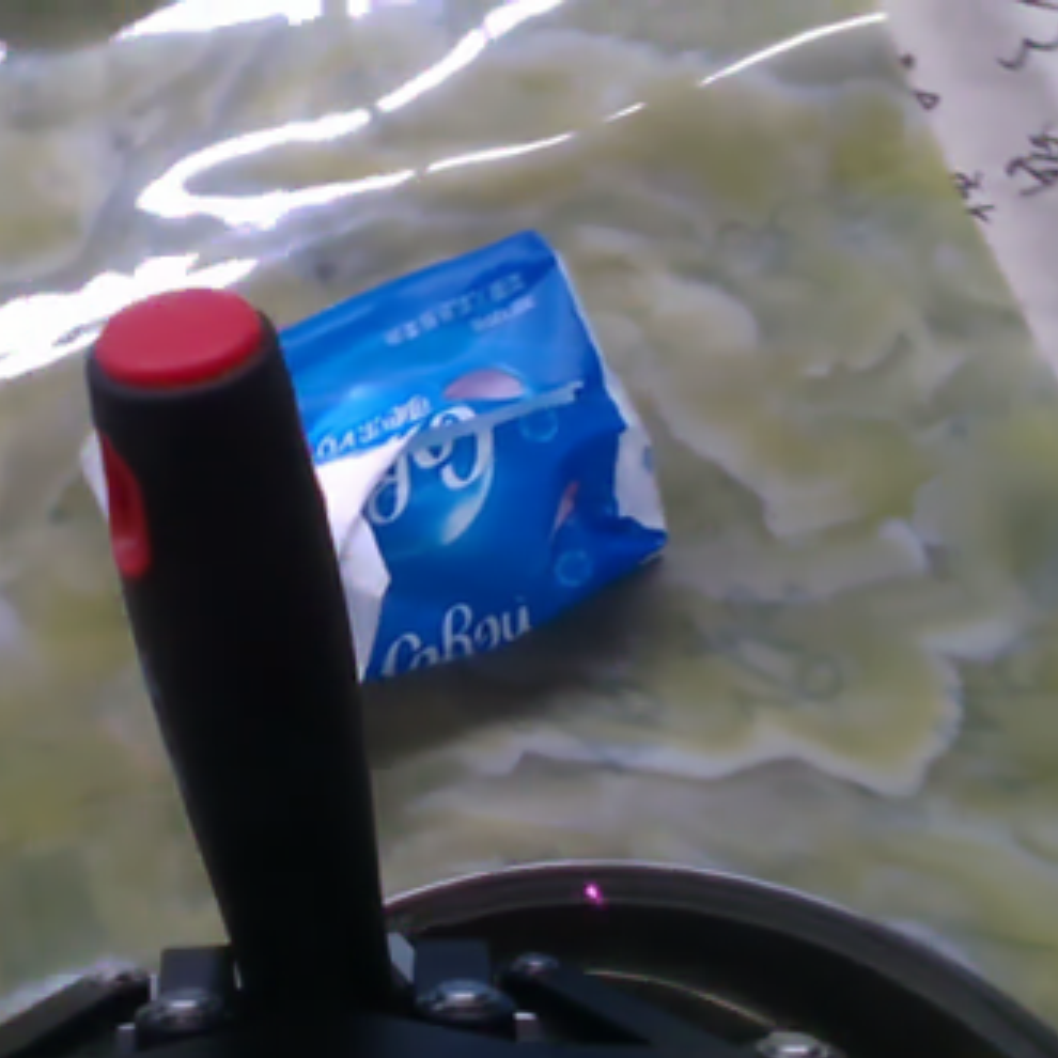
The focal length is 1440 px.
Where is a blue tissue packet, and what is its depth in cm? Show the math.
Pixel: (456, 386)
Edge pixels: (401, 281), (531, 626)
Size in the image = √((531 - 401)² + (626 - 281)²) = 369 px
Physical size ≈ 10.4 cm
Depth = focal length · physical size / size in the image = 1440 · 10.4 / 369 = 40.6 cm
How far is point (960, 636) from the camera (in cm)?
41.2
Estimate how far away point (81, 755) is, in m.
0.426
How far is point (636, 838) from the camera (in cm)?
40.8
